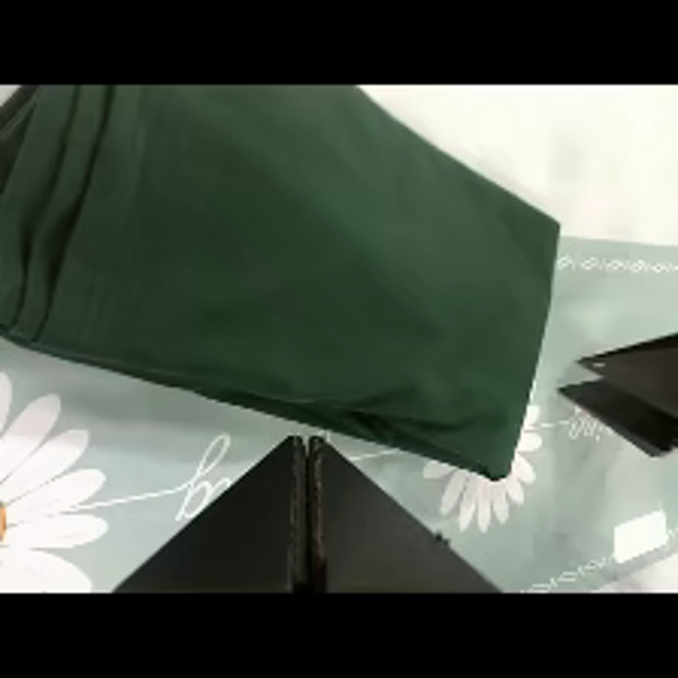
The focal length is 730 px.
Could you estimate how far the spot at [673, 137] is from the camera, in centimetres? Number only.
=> 61.0
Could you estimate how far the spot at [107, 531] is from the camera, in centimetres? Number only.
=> 31.2
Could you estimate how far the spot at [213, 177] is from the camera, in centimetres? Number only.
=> 34.4
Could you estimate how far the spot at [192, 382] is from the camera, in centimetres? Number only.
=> 33.7
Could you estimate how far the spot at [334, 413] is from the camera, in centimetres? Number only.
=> 38.9
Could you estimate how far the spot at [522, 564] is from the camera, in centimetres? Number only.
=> 48.9
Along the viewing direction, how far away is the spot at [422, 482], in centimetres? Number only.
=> 43.0
